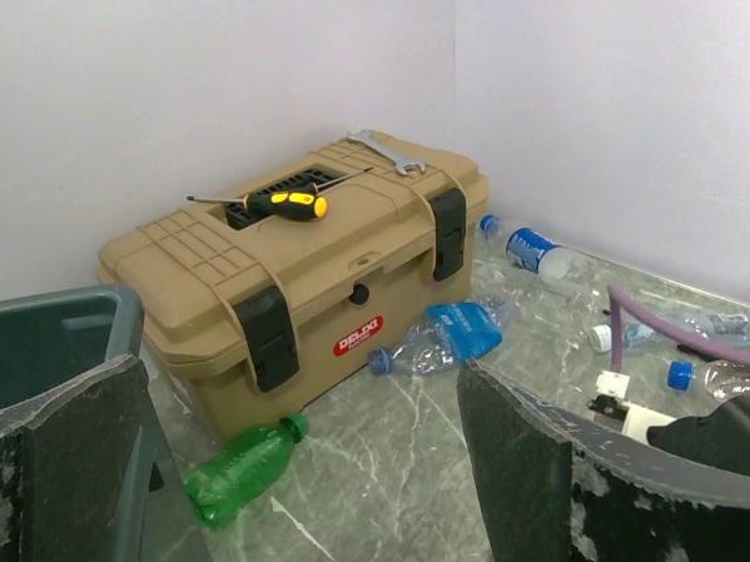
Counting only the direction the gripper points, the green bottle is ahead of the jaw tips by 13.5 cm.
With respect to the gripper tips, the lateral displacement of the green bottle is 7.7 cm to the left.
